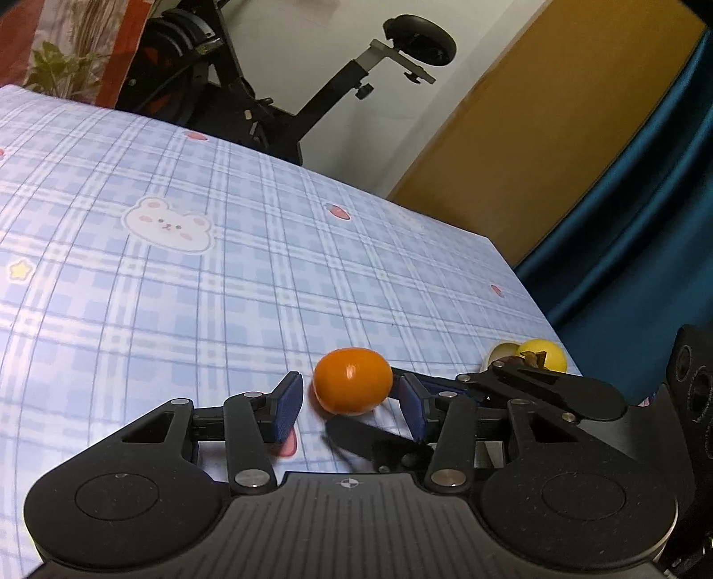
Operator: Someone says the orange at (352, 381) is farther from the camera than the yellow fruit at (555, 360). Are they right?
Robot: No.
Operator: Would shoving the yellow fruit at (555, 360) rightward bring it closer to the middle of the picture?
Robot: No.
Operator: For a viewer looking at a mirror reflection of this photo, which item sits on the right-hand side, the yellow fruit at (555, 360) or the orange at (352, 381)?
Robot: The orange.
Operator: Suppose a leash fixed at the camera lets a toy go as far as the orange at (352, 381) at most. Could the toy get to the yellow fruit at (555, 360)?
Robot: No.
